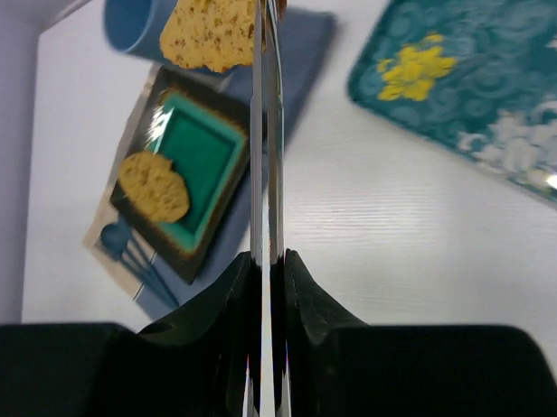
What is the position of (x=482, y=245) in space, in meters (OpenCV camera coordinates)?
(0.152, 0.027, 0.262)

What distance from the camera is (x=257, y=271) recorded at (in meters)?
0.131

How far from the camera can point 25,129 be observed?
0.732m

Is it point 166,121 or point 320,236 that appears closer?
point 320,236

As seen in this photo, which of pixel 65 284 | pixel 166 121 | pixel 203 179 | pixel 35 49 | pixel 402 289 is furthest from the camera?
pixel 35 49

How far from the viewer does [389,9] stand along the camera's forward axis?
0.311 m

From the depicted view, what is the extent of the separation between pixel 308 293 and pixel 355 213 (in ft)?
0.773

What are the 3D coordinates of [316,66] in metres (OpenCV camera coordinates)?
(0.037, -0.138, 0.346)

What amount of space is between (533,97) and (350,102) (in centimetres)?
14.3

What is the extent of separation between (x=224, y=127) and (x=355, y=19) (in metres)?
0.173

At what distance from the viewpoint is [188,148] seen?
44.1 centimetres

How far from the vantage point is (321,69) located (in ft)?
1.161

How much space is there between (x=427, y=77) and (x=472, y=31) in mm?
45

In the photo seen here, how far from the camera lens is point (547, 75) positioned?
0.806 feet

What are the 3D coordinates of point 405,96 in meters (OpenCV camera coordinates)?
(0.108, -0.096, 0.302)

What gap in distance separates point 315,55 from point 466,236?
0.211m

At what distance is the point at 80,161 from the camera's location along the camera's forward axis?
60.6 centimetres

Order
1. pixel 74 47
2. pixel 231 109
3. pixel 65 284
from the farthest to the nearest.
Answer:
pixel 74 47 → pixel 65 284 → pixel 231 109

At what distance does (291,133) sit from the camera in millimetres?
368

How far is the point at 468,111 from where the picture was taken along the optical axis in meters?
0.273

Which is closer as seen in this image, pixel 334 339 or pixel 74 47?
pixel 334 339

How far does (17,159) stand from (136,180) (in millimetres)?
460

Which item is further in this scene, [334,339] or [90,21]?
[90,21]
